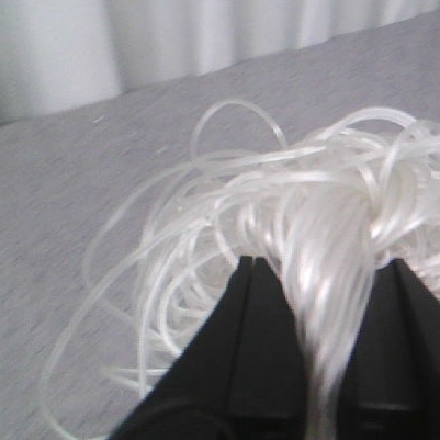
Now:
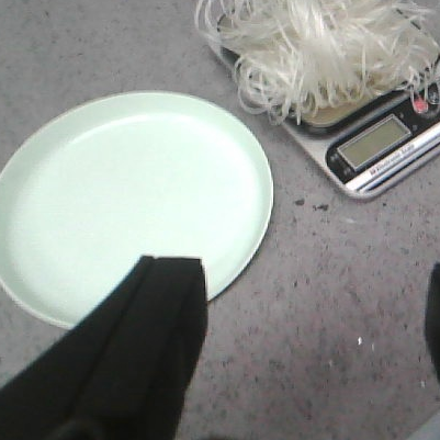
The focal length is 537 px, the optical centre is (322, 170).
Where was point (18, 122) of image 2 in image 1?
out of view
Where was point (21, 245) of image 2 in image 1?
out of view
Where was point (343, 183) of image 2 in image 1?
out of view
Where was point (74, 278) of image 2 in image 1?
out of view
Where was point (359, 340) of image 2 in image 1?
out of view
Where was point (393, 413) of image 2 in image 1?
out of view
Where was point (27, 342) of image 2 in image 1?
out of view
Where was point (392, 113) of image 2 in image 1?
out of view
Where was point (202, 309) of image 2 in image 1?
on the gripper
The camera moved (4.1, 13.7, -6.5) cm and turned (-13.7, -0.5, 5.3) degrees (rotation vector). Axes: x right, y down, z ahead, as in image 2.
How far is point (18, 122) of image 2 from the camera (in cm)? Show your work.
Match in image 1: out of view, so can't triangulate
Depth by eye ≈ 41.2 cm
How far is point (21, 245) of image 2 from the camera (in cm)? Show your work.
Match in image 1: out of view, so can't triangulate
Depth by eye ≈ 34.8 cm
